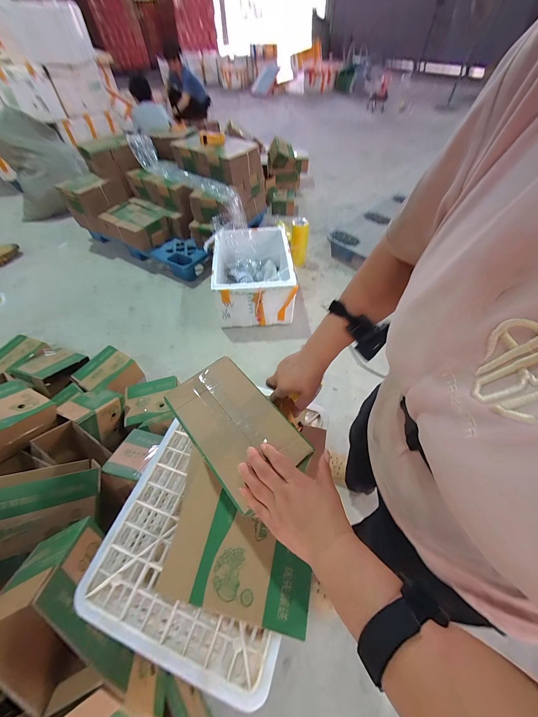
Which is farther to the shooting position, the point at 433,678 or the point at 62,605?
the point at 62,605

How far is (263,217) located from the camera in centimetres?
262.6

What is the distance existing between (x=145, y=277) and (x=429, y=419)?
2.168 m

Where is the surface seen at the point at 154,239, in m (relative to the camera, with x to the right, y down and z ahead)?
(-0.956, -0.993, 2.147)

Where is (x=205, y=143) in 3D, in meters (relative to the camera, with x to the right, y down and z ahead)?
(-0.550, -1.851, 2.206)

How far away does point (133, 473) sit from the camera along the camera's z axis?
782mm

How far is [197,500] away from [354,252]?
83.37 inches

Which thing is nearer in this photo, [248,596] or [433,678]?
[433,678]

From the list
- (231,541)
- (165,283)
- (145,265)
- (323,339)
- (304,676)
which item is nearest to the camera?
(323,339)

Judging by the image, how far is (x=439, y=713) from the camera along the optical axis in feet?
0.543

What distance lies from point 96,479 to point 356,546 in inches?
29.39

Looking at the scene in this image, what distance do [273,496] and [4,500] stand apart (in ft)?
2.333

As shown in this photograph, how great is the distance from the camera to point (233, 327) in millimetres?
1625

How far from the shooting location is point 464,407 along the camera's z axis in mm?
163

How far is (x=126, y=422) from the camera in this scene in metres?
1.131

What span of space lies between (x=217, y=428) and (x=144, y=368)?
48.44 inches

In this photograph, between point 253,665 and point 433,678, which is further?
point 253,665

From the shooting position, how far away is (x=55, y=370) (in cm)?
125.6

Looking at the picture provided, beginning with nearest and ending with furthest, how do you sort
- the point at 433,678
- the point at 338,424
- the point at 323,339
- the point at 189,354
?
the point at 433,678 < the point at 323,339 < the point at 338,424 < the point at 189,354

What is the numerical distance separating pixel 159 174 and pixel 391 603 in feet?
9.776

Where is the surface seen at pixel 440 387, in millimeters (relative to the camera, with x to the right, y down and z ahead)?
(121, 20, 181)

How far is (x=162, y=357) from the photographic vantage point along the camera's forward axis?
1.513m

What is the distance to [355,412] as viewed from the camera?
127.9 cm
